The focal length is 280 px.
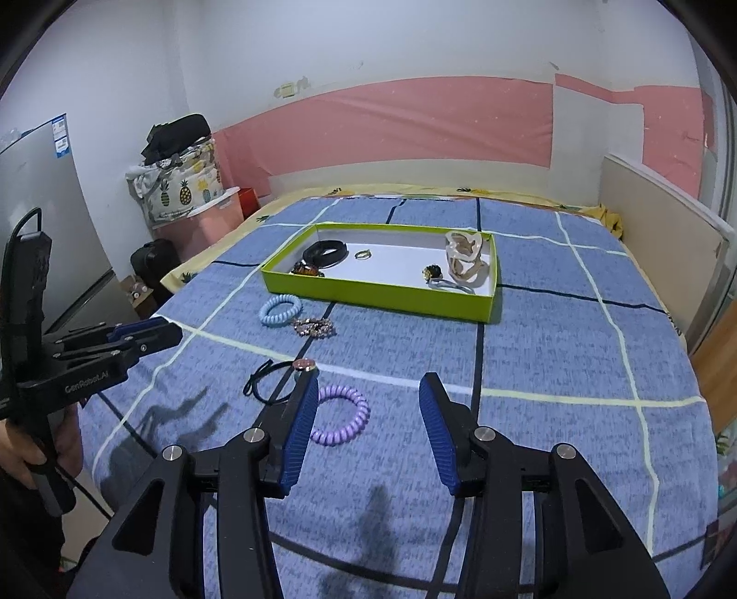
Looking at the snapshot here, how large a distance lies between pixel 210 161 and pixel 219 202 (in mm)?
254

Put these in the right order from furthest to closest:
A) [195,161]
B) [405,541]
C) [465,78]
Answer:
[195,161] → [465,78] → [405,541]

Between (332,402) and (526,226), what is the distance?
43.8cm

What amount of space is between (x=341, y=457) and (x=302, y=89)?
5.862 feet

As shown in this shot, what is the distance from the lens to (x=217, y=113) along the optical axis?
4.842 ft

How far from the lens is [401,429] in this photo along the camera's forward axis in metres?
0.194

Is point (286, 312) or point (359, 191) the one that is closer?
point (286, 312)

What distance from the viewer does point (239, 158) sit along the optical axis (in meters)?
1.686

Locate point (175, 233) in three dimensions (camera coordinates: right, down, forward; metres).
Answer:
(-1.090, -0.432, 1.304)

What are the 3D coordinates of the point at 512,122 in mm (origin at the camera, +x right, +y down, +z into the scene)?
(710, -912, 1029)

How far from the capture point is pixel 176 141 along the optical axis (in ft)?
3.322

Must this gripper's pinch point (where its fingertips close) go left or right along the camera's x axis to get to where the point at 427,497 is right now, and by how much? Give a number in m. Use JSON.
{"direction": "right", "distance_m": 0.038}

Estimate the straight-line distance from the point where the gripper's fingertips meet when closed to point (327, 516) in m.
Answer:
0.095

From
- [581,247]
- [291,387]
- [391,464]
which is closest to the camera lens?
[391,464]

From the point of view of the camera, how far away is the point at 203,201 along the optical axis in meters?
1.251

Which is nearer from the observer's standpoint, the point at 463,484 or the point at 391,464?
the point at 463,484

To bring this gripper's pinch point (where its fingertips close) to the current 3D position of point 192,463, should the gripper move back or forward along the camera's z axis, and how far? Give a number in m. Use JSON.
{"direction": "back", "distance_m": 0.069}

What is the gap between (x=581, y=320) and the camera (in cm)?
25.0

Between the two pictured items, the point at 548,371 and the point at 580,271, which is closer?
the point at 548,371

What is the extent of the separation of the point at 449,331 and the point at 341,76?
5.168ft

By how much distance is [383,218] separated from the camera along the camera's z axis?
0.500 meters

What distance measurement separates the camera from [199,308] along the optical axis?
353 mm

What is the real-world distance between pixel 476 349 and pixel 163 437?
0.301 m

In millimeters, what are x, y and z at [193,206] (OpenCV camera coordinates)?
(-907, -538, 1215)

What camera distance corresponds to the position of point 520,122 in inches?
39.75

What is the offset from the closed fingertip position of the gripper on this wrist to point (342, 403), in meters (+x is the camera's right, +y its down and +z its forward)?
(-0.020, 0.039, 0.088)

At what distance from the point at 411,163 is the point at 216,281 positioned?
4.309 ft
